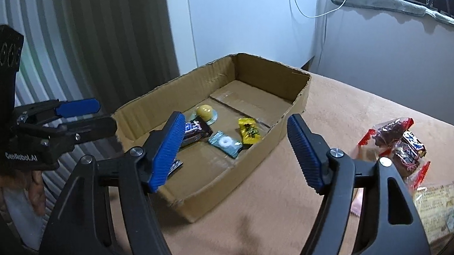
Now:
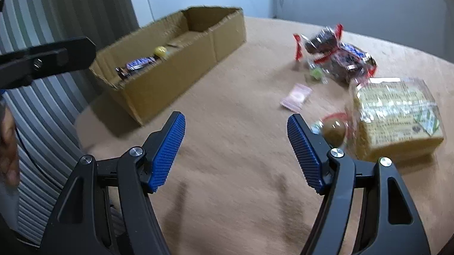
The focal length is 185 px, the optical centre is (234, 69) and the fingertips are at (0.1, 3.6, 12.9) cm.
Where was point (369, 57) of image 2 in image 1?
[422, 148]
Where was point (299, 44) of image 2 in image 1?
[370, 135]
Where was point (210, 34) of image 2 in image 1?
[283, 119]
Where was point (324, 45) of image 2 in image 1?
[392, 139]
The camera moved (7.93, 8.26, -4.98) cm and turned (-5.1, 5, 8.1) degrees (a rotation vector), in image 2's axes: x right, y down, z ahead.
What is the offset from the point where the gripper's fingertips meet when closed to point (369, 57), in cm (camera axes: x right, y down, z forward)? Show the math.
Same point in image 1: (422, 148)
Lens distortion: too large to triangulate
Estimated depth ≈ 21.9 cm
Right of the camera ≈ 20.0 cm
Down from the camera ≈ -1.7 cm
From the fingertips = (right, down, depth) − fingertips = (20.0, -1.7, 21.9) − (0.1, 3.6, 12.9) = (19.9, -5.3, 9.0) cm
Would closing now pinch that exact spot? no
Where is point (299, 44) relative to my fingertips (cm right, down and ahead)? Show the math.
Same point in image 1: (370, 135)
Lens distortion: too large to triangulate
Estimated depth ≈ 26.3 cm
Right of the camera ≈ 9.8 cm
Down from the camera ≈ -3.8 cm
From the fingertips = (right, down, depth) − fingertips = (9.8, -3.8, 26.3) − (0.1, 3.6, 12.9) = (9.7, -7.4, 13.4) cm
Would closing now pinch that exact spot? no
